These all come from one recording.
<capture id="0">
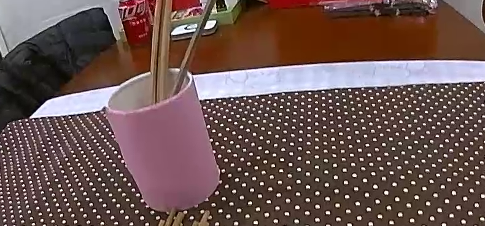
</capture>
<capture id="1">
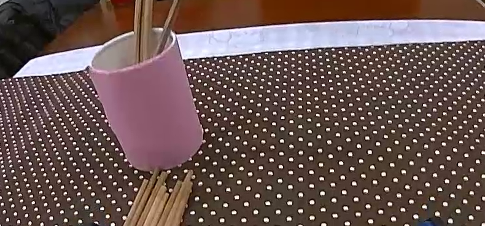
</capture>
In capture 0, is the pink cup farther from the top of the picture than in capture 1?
yes
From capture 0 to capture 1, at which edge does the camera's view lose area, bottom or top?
top
